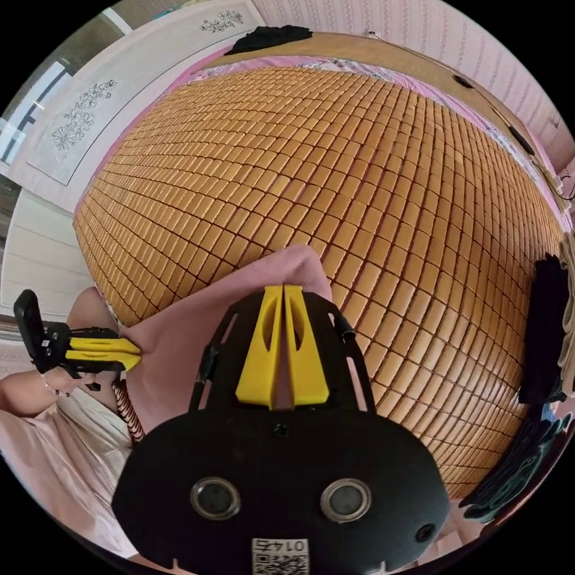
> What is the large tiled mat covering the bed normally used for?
Keeping cool while sleeping
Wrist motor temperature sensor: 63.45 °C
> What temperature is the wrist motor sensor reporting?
63.45 °C
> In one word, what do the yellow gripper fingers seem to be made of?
Plastic
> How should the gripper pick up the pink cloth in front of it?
Pinch an edge or fold of the cloth gently and lift it slowly so it doesn't snag.
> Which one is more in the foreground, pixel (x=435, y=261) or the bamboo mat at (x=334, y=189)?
pixel (x=435, y=261)
